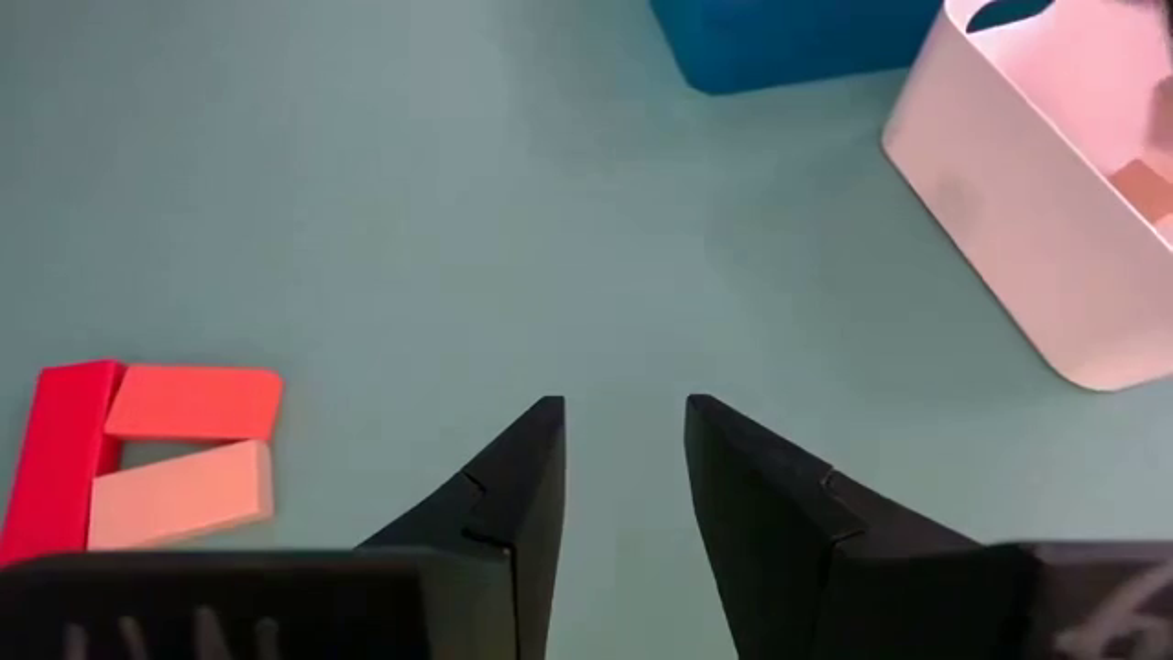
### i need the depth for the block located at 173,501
approximately 22.8 cm

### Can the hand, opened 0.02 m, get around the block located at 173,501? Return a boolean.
false

